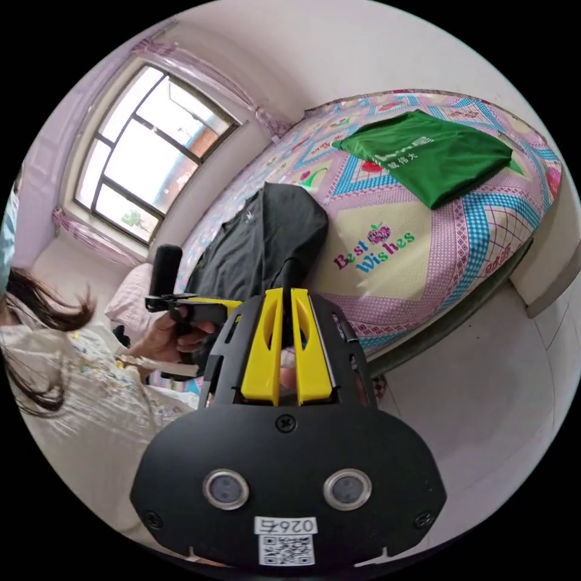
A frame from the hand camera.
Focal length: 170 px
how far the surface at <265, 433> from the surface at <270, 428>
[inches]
0.1in.
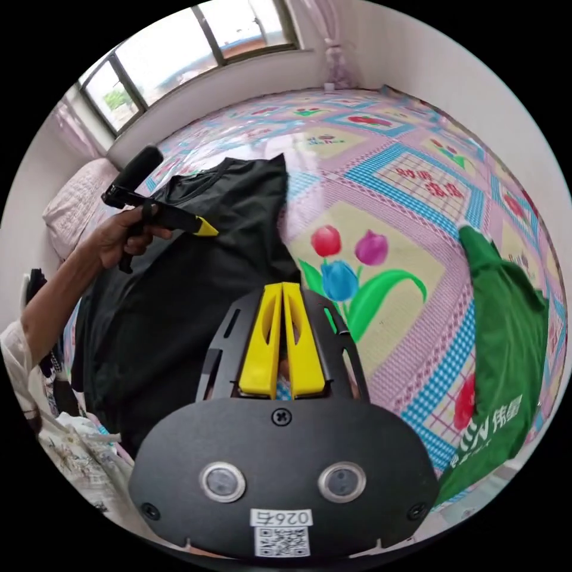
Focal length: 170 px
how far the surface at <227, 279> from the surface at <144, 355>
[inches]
11.1in.
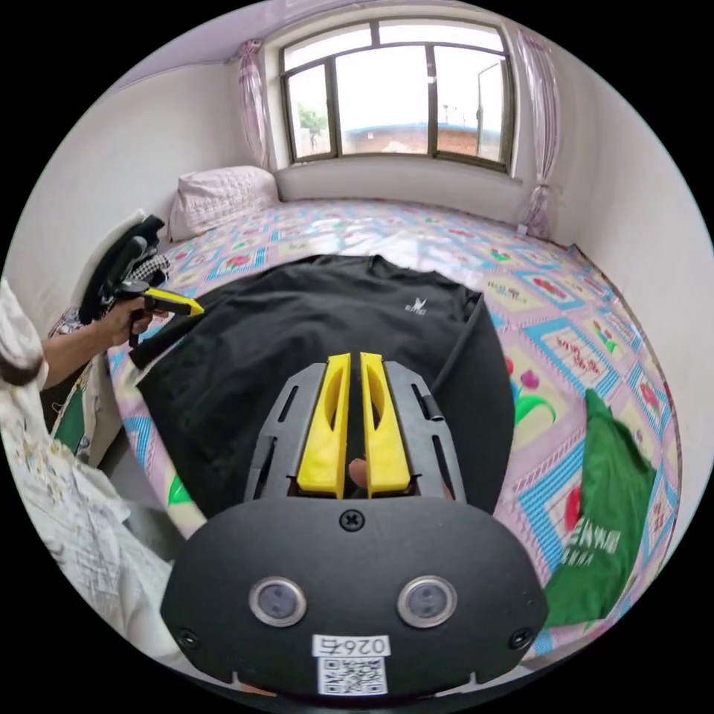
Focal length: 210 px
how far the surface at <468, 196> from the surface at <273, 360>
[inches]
104.8in.
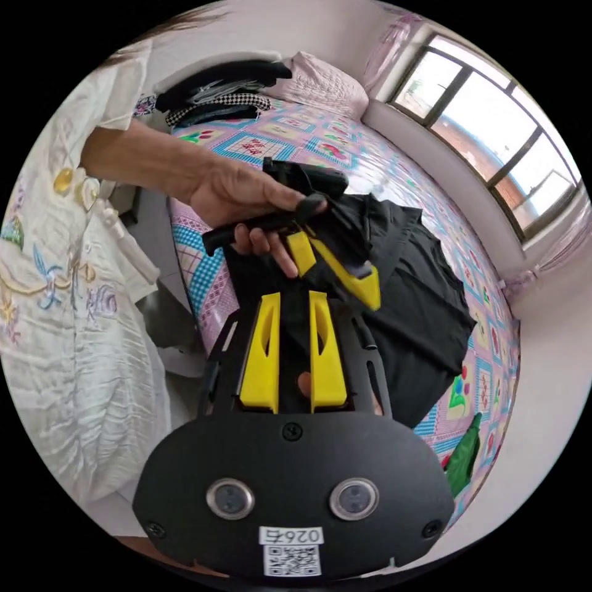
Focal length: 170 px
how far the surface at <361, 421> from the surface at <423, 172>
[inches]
112.8in.
